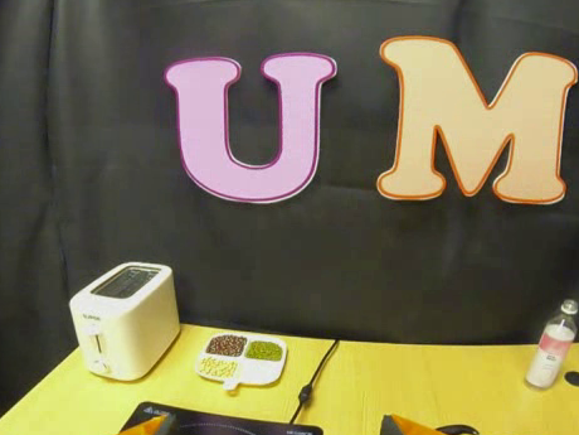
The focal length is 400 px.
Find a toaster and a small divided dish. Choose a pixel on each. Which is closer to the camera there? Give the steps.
Toaster: at (126, 313), depth: about 57.7 cm
Small divided dish: at (244, 357), depth: about 67.6 cm
Depths: 57.7 < 67.6
Closer: toaster
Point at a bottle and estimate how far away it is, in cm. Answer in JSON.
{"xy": [558, 338], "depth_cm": 51.8}
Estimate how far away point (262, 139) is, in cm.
65.2
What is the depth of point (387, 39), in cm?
54.4
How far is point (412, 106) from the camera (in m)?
0.569
